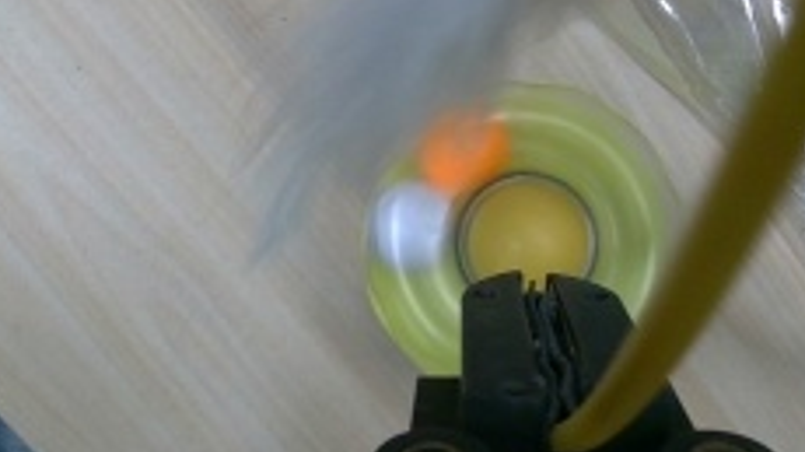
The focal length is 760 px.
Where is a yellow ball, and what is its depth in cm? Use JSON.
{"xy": [526, 226], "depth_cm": 18.1}
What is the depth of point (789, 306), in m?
0.263
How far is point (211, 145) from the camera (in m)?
0.247
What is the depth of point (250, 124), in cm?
24.7
